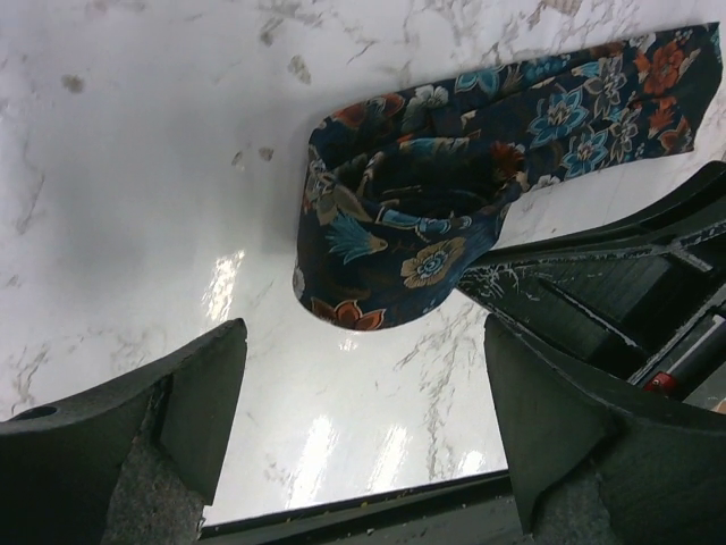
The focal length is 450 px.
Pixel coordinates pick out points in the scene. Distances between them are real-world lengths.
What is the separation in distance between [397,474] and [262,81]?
0.244 meters

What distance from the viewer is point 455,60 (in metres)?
0.201

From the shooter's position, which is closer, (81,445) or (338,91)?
(81,445)

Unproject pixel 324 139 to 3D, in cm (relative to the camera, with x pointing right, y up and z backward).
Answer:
(-1.7, 5.2, -17.2)

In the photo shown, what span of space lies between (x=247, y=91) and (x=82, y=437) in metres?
0.132

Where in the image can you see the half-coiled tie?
(398, 250)

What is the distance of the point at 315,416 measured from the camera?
0.766 feet

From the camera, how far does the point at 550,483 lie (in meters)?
0.096

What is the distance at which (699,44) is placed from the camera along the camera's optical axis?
0.275 metres

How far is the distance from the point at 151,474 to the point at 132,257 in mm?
98

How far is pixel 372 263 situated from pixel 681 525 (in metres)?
0.107

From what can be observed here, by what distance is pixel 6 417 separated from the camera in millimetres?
157

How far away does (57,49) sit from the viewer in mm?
130

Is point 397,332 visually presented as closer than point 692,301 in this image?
No

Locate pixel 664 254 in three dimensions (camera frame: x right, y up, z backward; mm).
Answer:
(110, 7, -164)

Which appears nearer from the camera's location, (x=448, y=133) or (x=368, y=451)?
(x=448, y=133)

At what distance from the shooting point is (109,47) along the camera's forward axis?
0.136m

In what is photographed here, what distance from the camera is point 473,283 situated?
194 millimetres
